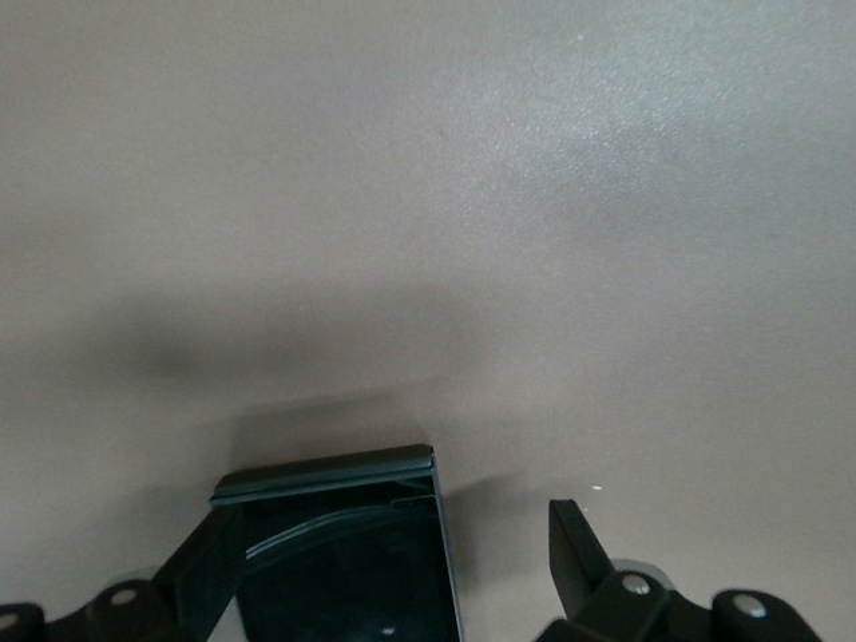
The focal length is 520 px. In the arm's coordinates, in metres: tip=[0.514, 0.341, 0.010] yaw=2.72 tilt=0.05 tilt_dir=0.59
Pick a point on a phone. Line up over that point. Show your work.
Phone: at (341, 554)
Going straight down, the gripper lands at: (397, 506)
Offset right in the picture ≈ -0.019 m
Offset up in the picture ≈ -0.017 m
Picture right, in the arm's axes = (cos(yaw), sin(yaw)) = (cos(2.72), sin(2.72)) = (-0.912, 0.409)
Picture up, in the arm's axes = (-sin(yaw), cos(yaw)) = (-0.409, -0.912)
Move = offset right × picture right + offset up × picture up = -0.019 × (-0.912, 0.409) + (-0.017) × (-0.409, -0.912) = (0.024, 0.008) m
Target = tip + move = (0.514, 0.341) + (0.024, 0.008) = (0.538, 0.349) m
Length of the move = √(0.024² + 0.008²) = 0.025 m
Lined up before moving (within 0.02 m)? 0.025 ≥ 0.02, so no
